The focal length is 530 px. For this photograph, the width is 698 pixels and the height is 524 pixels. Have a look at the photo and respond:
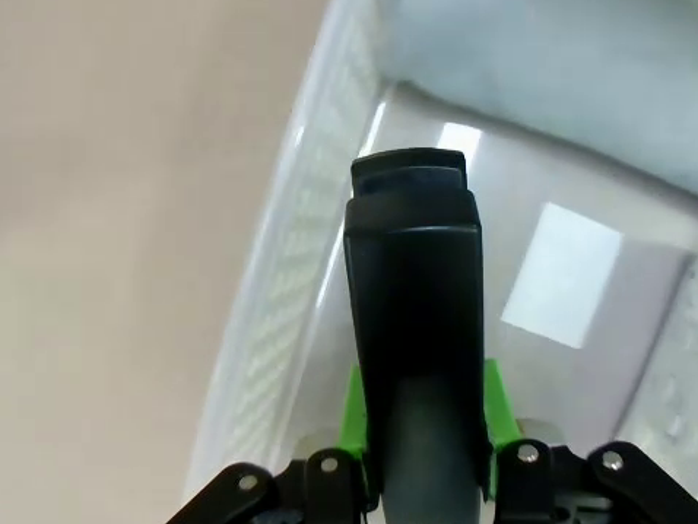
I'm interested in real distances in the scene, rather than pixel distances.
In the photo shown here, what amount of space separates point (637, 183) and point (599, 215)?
22 millimetres

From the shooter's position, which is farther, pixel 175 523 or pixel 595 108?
pixel 595 108

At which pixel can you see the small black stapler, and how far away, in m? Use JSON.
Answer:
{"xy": [411, 305], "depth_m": 0.108}

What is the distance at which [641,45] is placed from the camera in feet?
0.400

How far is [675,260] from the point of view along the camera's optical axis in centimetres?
19.6

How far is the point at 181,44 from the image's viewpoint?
8.28 inches

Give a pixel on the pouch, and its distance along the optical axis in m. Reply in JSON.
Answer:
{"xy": [605, 129], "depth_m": 0.157}

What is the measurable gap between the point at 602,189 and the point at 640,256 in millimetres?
33

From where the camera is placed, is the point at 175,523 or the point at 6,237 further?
the point at 6,237

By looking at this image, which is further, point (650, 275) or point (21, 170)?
point (21, 170)

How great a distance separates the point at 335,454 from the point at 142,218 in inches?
5.93

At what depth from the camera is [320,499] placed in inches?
3.76

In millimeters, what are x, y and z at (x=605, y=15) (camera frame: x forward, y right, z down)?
(120, 68, -67)

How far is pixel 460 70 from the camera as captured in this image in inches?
6.19

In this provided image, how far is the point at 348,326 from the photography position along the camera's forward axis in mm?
209

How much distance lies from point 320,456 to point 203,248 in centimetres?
12.8

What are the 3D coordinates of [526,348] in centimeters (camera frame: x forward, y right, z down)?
(20.3, 7.1, 3.5)

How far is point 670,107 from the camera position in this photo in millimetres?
134

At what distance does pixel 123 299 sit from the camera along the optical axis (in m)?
0.219
